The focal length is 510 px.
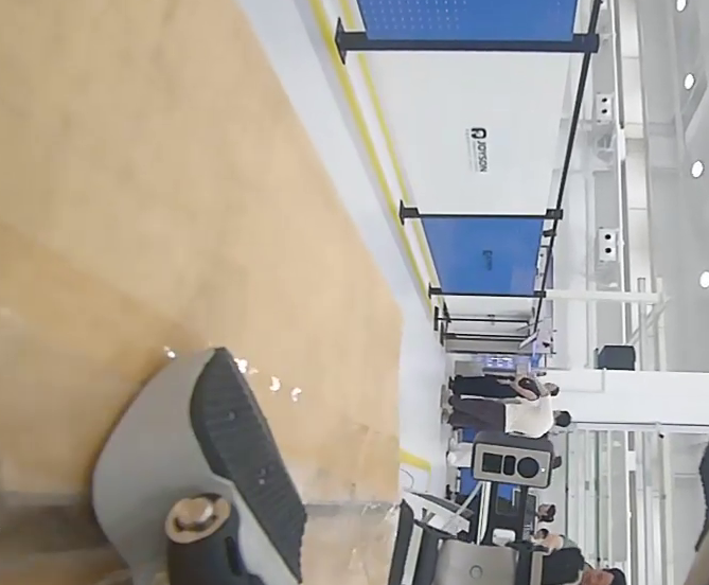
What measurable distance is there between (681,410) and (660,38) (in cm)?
505.5

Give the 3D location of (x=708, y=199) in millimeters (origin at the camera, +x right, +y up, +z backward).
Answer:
(4312, 1237, -5634)

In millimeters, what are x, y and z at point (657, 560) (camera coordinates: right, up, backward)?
(3725, -3360, -5324)

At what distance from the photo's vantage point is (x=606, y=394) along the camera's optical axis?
4792 mm

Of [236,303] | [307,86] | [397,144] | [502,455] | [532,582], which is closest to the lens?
[236,303]

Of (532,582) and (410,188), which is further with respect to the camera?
(410,188)

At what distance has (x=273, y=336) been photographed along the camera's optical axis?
16.6 centimetres

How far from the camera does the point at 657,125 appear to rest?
20.240 ft

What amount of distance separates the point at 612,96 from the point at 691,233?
80.60 inches

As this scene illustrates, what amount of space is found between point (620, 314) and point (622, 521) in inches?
111.07

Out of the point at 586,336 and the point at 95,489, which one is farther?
the point at 586,336

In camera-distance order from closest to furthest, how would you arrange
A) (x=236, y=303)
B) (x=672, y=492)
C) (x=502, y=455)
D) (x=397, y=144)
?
(x=236, y=303), (x=502, y=455), (x=397, y=144), (x=672, y=492)

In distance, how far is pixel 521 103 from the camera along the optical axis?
2483 millimetres

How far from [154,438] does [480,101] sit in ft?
8.88

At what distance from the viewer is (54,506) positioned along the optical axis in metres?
0.09

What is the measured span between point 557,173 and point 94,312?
3063 mm

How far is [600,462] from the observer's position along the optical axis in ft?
20.24

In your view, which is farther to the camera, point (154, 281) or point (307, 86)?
point (307, 86)

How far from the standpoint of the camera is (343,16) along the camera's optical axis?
2360 mm

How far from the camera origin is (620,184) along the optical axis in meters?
6.22

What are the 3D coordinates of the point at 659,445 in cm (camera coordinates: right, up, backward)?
(397.4, -198.7, -583.0)

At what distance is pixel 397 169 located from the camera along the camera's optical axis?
317.6cm

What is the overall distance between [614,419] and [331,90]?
163.59 inches
